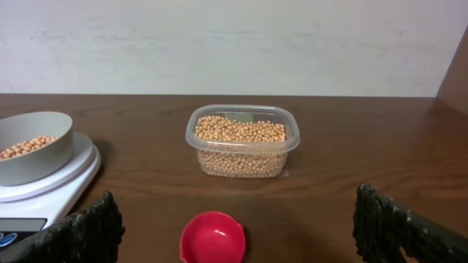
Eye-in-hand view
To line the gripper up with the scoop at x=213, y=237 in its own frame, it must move 14.0 cm down.
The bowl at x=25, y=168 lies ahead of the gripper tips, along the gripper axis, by 15.2 cm.
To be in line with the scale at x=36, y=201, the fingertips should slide 23.5 cm left.
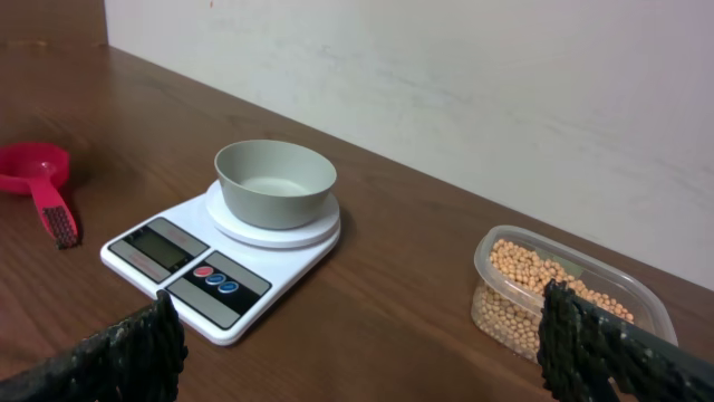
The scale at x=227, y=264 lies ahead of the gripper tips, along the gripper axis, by 19.5 cm.
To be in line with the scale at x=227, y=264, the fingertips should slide 11.3 cm left.
